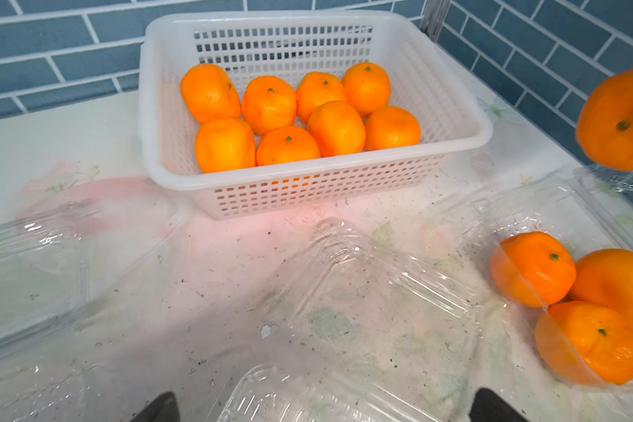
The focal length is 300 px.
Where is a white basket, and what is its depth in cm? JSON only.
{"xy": [283, 44], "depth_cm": 42.3}
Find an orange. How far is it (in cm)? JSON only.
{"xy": [628, 144], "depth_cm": 23.2}
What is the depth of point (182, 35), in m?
0.37
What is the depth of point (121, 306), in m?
0.28
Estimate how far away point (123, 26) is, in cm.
41.1
